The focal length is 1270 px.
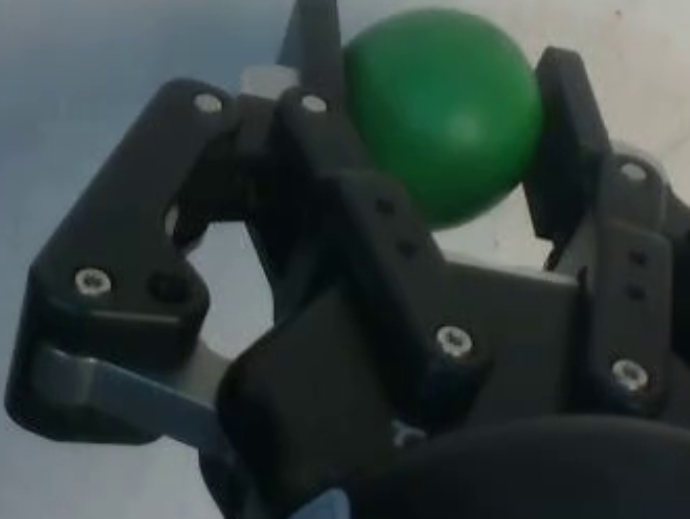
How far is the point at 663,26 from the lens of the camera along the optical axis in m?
0.314

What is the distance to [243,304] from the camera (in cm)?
35.7

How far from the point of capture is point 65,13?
11.90 inches

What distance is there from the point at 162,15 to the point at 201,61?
0.050ft

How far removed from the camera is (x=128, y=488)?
0.399m

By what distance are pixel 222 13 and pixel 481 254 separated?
99mm

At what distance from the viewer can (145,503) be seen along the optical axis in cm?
40.3

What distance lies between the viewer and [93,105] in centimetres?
31.8

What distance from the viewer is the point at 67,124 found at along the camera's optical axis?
1.051 feet

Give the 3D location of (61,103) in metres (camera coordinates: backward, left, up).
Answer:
(-0.317, 0.071, 0.039)

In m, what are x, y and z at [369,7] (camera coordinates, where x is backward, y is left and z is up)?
(-0.306, -0.006, 0.061)

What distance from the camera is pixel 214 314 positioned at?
1.177 feet

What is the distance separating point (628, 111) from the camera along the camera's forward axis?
0.328 m

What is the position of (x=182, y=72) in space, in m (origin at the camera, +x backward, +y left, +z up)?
(-0.314, 0.040, 0.047)
